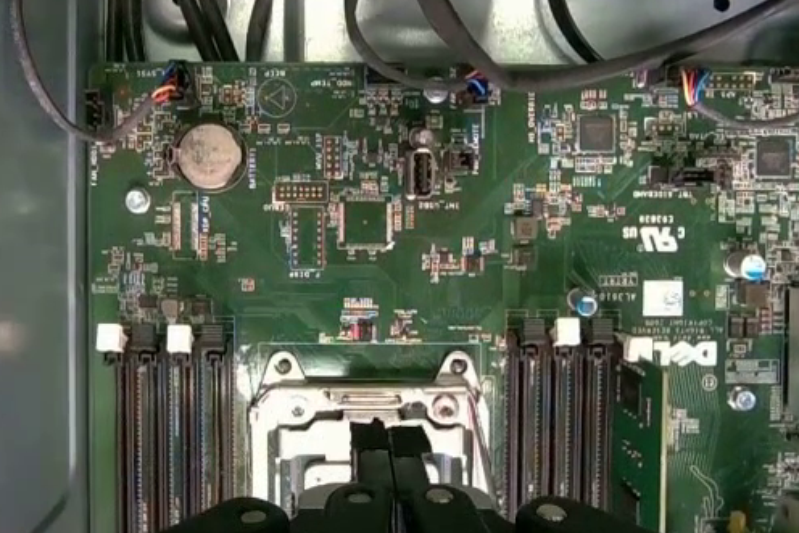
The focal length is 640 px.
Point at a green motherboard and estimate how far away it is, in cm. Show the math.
Location: (592, 252)
Edge pixels: (89, 305), (786, 320)
Span in the image = √((786 − 89)² + (320 − 305)²) = 697 px
Actual span ≈ 22.6 cm
Depth = focal length × actual span / span in the image = 640 × 22.6 / 697 = 20.8 cm
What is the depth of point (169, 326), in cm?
18.5
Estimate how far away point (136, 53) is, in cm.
21.4
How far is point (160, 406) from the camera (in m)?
0.201
